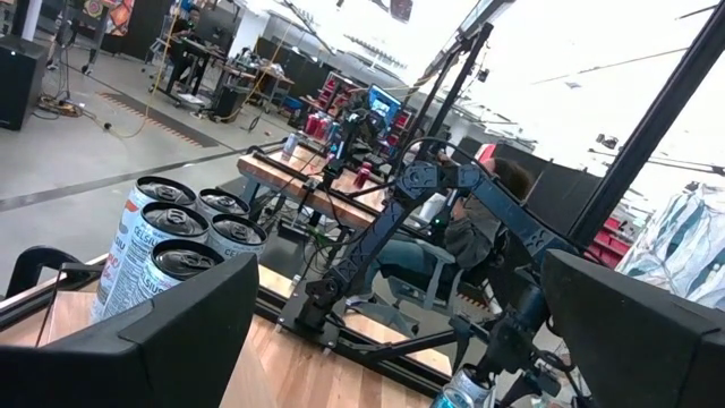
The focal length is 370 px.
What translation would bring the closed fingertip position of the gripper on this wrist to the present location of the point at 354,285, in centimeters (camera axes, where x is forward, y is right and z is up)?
(59.8, -3.1, -13.1)

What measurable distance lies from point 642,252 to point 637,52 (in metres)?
2.382

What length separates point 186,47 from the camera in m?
4.932

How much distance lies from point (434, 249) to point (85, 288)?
165.9cm

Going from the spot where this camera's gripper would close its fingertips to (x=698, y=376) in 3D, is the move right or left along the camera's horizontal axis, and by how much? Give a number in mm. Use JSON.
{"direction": "right", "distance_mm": 45}

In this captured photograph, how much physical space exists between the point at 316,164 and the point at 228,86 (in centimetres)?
371.6

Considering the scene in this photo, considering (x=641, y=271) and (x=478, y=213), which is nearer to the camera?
(x=478, y=213)

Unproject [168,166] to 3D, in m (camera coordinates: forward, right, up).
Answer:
(3.449, -1.857, 0.386)

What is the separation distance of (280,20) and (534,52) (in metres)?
3.307

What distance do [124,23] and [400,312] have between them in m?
5.621

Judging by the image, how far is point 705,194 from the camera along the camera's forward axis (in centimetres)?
206.4

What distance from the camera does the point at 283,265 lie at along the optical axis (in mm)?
2510

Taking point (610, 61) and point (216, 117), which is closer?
point (610, 61)

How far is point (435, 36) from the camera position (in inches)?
185.45

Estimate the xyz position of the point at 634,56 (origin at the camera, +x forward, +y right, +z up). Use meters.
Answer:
(3.632, 2.704, 1.509)

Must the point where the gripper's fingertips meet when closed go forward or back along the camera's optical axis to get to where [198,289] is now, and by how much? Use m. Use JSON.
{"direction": "back", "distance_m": 0.030}

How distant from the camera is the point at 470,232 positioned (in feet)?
6.251

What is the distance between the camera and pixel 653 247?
2.272m

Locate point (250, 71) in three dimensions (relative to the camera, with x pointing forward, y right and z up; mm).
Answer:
(5091, -1585, 1879)

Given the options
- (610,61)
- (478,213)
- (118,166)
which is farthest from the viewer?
(610,61)

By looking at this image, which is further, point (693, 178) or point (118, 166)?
point (693, 178)

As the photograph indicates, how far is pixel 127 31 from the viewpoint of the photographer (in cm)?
538.7

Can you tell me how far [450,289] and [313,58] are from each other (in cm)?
409.8

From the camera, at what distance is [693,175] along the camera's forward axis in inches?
147.41

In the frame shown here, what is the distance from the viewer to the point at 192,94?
528.5 centimetres

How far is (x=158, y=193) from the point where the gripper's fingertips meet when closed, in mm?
303

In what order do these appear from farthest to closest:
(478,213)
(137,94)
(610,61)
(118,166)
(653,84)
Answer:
(137,94)
(610,61)
(653,84)
(118,166)
(478,213)
